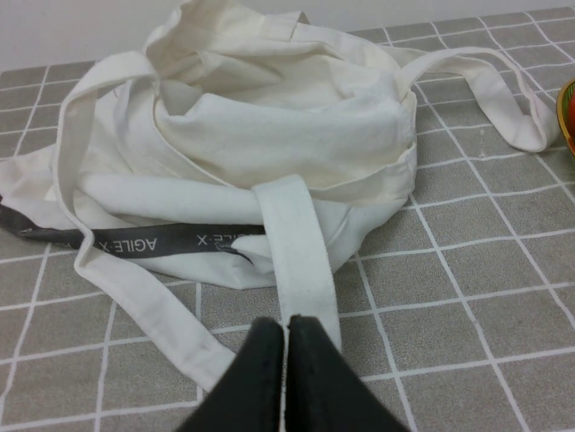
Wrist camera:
Of the spot at (56, 250) and the spot at (4, 69), the shallower in depth is the spot at (56, 250).
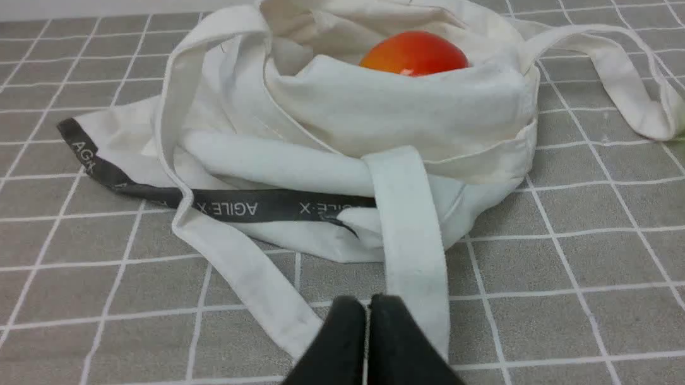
Of the spot at (170, 271) and the spot at (635, 17), the shallower in depth is the spot at (170, 271).
